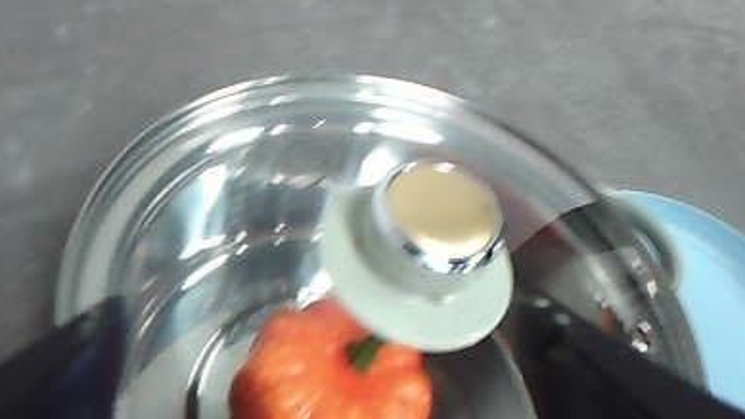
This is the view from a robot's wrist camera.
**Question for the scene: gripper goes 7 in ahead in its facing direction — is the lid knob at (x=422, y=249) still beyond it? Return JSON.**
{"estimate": false}

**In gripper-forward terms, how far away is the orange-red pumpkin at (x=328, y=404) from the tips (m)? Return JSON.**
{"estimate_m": 0.160}

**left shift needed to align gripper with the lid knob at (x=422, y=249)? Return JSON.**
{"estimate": false}

